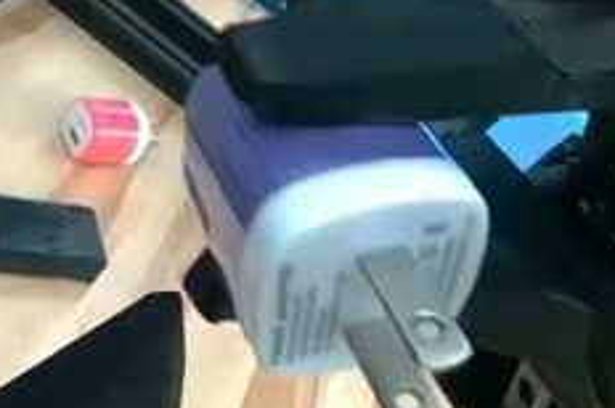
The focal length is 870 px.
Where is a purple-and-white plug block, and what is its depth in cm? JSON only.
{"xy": [343, 210], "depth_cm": 9.5}
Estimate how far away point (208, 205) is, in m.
0.11
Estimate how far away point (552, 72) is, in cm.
10.7
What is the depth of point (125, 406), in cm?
8.2
